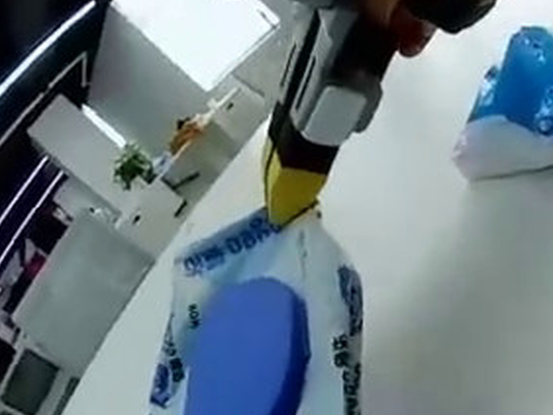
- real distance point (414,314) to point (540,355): 9.8 centimeters.
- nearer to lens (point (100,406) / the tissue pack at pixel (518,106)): The tissue pack at pixel (518,106).
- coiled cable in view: No.
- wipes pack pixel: (242,367)
